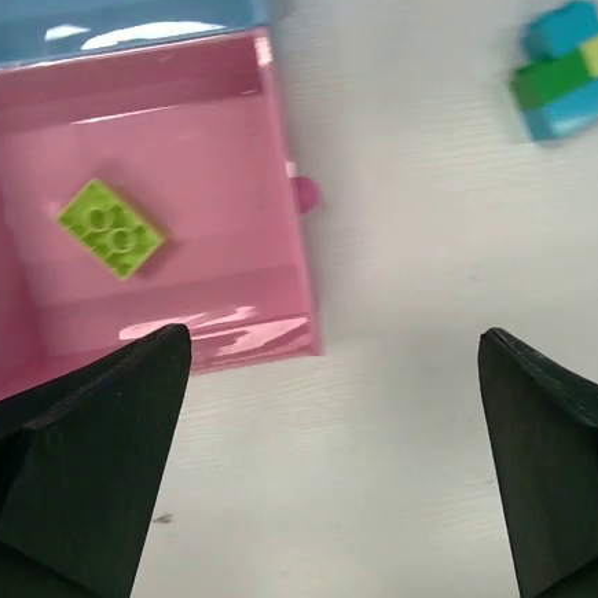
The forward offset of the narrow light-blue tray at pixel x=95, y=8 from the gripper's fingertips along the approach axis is 8.1 inches.
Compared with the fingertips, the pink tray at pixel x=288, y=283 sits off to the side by 1.2 inches to the left.
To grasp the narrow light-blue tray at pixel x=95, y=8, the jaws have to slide left.
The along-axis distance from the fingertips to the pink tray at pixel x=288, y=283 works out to 4.5 inches.
